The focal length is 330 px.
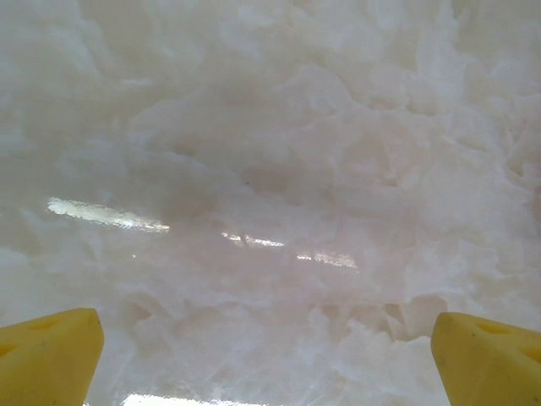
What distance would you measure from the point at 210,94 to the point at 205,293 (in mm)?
97

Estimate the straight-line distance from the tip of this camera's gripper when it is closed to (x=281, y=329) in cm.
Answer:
8.1

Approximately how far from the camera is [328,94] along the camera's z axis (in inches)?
6.91

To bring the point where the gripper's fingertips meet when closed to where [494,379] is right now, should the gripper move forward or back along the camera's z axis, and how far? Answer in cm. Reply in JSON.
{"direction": "back", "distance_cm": 2.4}

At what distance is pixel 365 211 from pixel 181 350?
117 mm

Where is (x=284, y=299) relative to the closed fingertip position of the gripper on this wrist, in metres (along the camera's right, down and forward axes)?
(0.009, 0.013, 0.076)

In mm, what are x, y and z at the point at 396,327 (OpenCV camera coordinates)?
(73, 67, 182)

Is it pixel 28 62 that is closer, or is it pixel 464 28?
pixel 28 62

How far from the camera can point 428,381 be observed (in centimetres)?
18.6

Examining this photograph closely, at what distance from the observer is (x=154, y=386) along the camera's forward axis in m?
0.157

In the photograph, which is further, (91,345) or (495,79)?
(495,79)

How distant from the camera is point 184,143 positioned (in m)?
0.160

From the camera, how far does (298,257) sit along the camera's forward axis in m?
0.171

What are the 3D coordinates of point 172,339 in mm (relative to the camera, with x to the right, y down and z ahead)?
(-45, 64, 158)

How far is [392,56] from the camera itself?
0.183 metres

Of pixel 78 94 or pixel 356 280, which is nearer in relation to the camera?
pixel 78 94

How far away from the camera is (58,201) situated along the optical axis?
0.149 m

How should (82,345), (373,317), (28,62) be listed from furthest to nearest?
1. (373,317)
2. (28,62)
3. (82,345)

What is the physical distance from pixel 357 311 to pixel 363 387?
0.137ft

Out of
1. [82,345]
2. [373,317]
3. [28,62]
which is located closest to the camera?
[82,345]

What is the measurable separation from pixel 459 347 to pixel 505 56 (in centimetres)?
19.8

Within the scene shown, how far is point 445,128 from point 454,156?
1.7 centimetres

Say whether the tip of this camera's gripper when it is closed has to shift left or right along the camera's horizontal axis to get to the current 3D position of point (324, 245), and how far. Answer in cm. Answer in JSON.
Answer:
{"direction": "right", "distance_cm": 3.0}

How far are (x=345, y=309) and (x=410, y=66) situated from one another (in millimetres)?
139

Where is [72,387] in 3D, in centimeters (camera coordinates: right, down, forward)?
(-4.8, 4.5, 8.2)

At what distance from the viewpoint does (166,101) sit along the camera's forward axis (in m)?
0.159

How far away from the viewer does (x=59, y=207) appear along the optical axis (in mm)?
149
